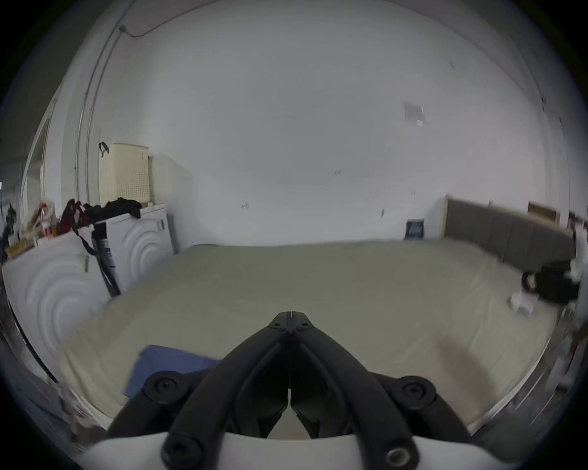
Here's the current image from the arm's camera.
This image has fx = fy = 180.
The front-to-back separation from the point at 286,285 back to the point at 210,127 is 0.389 m.
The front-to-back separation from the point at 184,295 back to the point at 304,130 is 0.490 m.
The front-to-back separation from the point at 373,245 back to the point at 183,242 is 0.230 m.
